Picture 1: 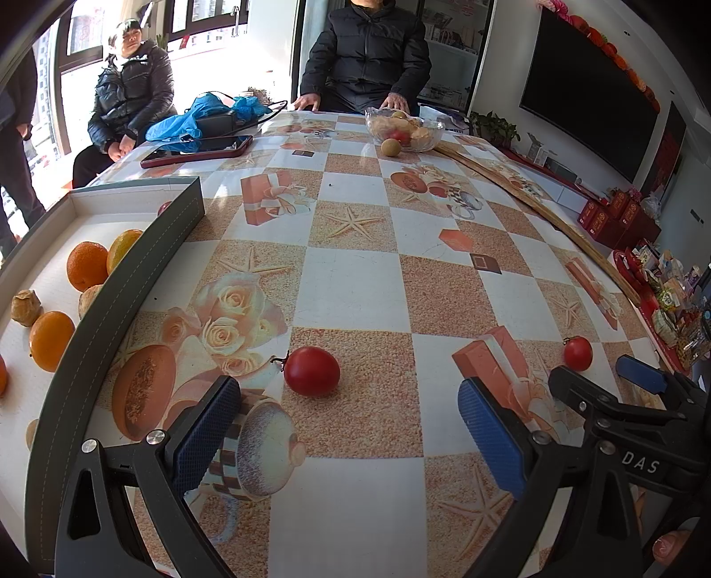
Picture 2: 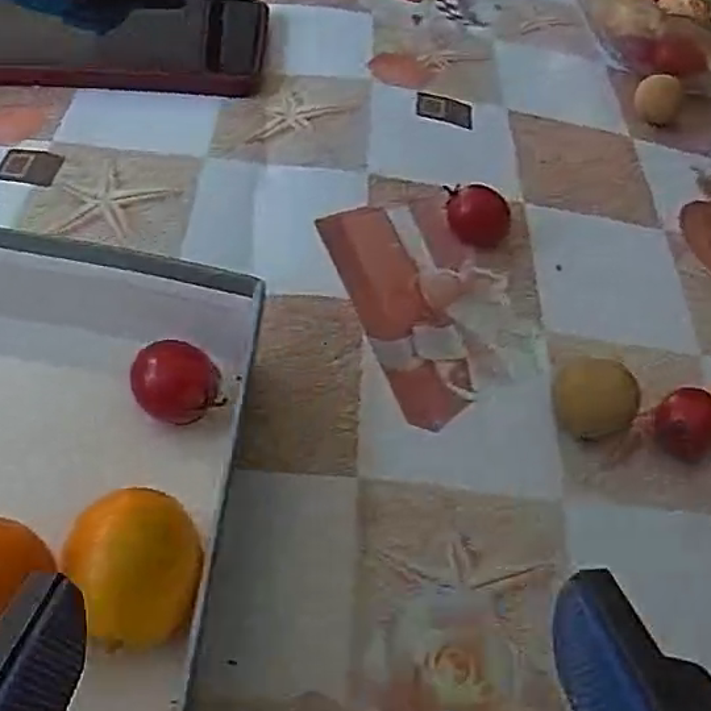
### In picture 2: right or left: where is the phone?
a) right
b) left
b) left

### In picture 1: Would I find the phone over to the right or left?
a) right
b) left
b) left

